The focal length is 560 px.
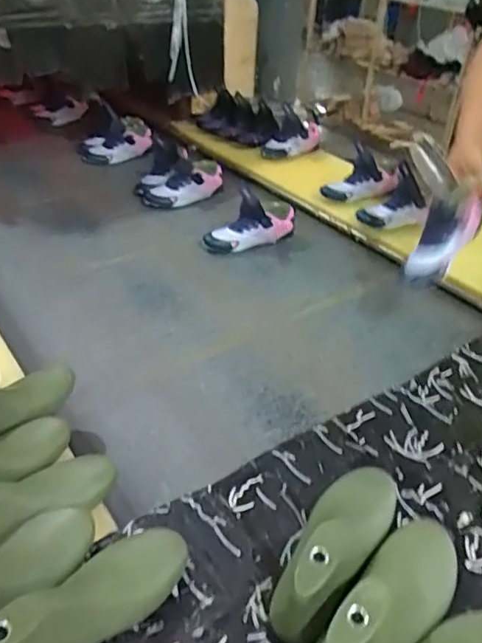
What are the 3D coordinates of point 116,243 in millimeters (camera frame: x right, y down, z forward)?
(-262, -165, 1178)

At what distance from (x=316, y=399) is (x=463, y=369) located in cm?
22.6

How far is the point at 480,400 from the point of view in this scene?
0.793 meters

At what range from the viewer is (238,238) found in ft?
3.978

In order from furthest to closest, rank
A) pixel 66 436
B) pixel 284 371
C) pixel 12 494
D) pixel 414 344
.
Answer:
pixel 414 344, pixel 284 371, pixel 66 436, pixel 12 494

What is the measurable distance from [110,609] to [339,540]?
0.671 feet

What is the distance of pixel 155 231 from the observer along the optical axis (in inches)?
51.10

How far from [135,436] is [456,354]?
0.504 m

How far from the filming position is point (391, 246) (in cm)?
126.8

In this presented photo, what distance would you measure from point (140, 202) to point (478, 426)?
36.98 inches

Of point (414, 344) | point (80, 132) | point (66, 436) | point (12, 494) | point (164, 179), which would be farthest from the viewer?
point (80, 132)

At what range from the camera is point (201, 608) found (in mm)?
524

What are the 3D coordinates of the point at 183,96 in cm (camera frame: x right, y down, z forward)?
(-21.6, -83.8, 205.8)

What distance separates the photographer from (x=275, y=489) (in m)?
0.644

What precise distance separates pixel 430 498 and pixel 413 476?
0.032 meters

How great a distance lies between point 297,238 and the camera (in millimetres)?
1339

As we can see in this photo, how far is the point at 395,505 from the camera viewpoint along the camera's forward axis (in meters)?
0.605

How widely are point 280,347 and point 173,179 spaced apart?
2.142 feet

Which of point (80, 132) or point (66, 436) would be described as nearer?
point (66, 436)

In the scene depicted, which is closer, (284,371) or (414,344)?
(284,371)

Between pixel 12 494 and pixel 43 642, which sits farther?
pixel 12 494

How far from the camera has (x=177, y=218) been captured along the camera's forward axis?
1.363 m

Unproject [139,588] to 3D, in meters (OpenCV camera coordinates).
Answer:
(-0.089, 0.233, 0.501)
